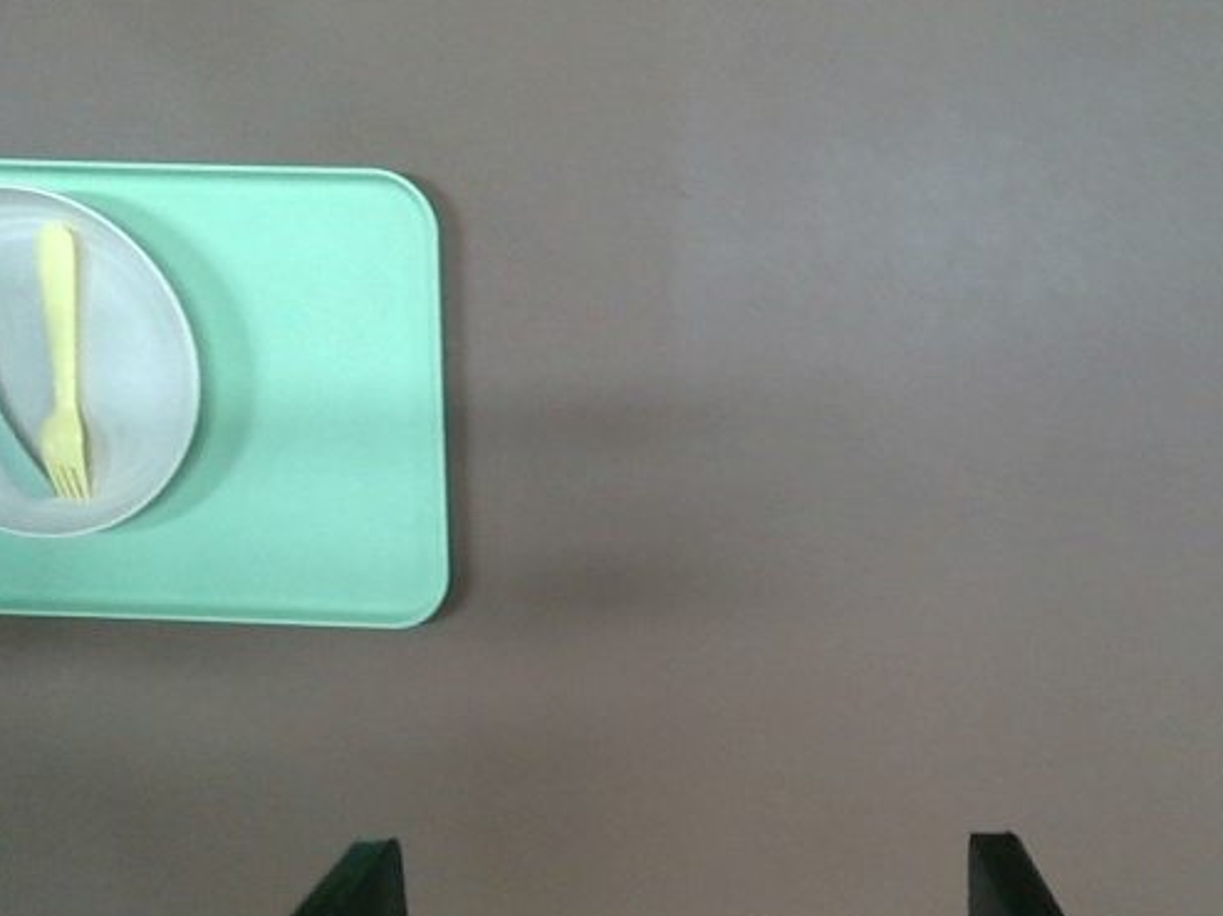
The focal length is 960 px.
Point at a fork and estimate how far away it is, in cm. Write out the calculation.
Position in the image: (55, 243)
Opposite edges: (51, 223), (66, 495)
Size in pixels = √((66 − 51)² + (495 − 223)²) = 272 px
Real size ≈ 15.7 cm
Distance = focal length × real size / size in pixels = 960 × 15.7 / 272 = 55.4 cm
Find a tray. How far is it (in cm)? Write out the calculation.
Position in the image: (303, 516)
Opposite edges: (194, 620), (205, 167)
Size in pixels = √((205 − 194)² + (620 − 167)²) = 453 px
Real size ≈ 26.9 cm
Distance = focal length × real size / size in pixels = 960 × 26.9 / 453 = 57.0 cm
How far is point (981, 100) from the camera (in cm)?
51.8
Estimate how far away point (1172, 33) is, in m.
0.51
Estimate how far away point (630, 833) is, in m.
0.61
